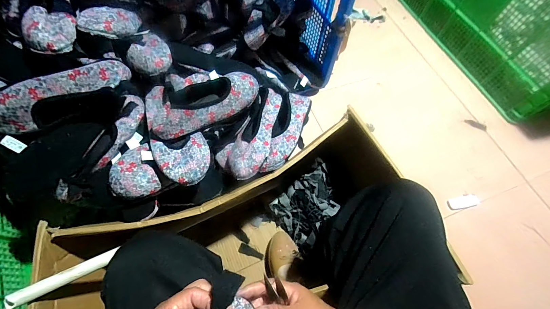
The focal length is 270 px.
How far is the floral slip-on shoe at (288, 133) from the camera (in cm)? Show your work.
Edge pixels: (299, 94), (270, 171)
Physical size across the line of sight: about 21.0 cm
Size in pixels = sqrt((299 - 270)^2 + (171 - 94)^2) = 82 px
Distance = focal length * physical size / size in pixels = 270 * 21.0 / 82 = 69.1 cm
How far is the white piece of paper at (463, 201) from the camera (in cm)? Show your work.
Edge pixels: (448, 206), (478, 198)
Physical size across the line of sight: about 10.2 cm
Size in pixels = sqrt((478 - 448)^2 + (206 - 198)^2) = 31 px
Distance = focal length * physical size / size in pixels = 270 * 10.2 / 31 = 88.8 cm
